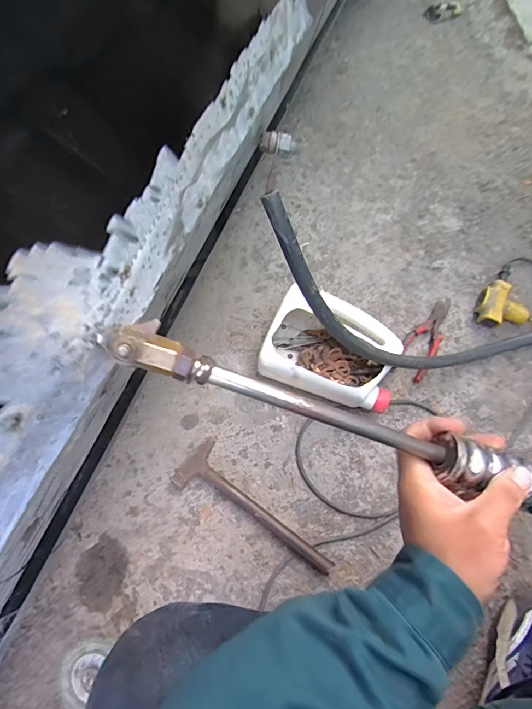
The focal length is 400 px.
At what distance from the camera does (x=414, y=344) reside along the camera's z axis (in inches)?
29.30

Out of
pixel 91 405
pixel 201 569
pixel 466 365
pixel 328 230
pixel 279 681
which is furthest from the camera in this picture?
pixel 328 230

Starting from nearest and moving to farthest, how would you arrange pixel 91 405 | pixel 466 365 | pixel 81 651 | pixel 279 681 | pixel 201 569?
pixel 279 681 → pixel 91 405 → pixel 81 651 → pixel 201 569 → pixel 466 365

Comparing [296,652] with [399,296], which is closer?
[296,652]

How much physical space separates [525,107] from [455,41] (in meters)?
0.25

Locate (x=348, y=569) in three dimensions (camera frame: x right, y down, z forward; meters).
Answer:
(0.135, 0.350, 0.636)

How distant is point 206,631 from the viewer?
0.34 metres

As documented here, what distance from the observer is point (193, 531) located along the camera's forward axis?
0.66m

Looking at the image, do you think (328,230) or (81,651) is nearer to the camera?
(81,651)

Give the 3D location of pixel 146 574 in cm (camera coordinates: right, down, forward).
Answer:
(-19.4, 35.8, 64.1)

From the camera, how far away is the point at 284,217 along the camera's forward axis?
0.47m

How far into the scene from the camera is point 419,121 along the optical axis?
934 mm

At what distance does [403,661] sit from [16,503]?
26.5 centimetres

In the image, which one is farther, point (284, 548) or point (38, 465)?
point (284, 548)

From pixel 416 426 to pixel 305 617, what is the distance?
16.9 cm

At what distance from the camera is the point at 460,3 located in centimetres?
105.2

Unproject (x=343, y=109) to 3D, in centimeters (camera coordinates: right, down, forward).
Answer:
(18.3, -57.4, 94.7)

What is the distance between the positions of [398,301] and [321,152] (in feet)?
1.27

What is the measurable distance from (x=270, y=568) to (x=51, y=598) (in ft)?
1.16

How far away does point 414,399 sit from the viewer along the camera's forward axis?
70.9 cm

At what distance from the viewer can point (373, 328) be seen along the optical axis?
0.70 meters

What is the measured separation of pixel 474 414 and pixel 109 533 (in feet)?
2.18

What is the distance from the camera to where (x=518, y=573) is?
0.63m
